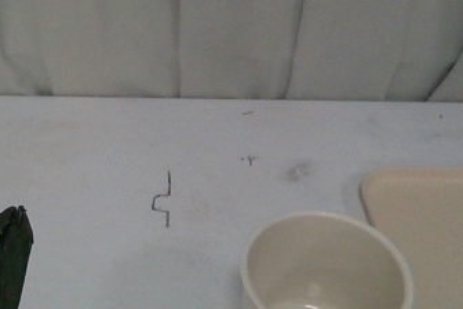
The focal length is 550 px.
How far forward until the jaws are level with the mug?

18.1 cm

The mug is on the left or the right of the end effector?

Right

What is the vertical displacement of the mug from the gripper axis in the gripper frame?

22.4 cm down

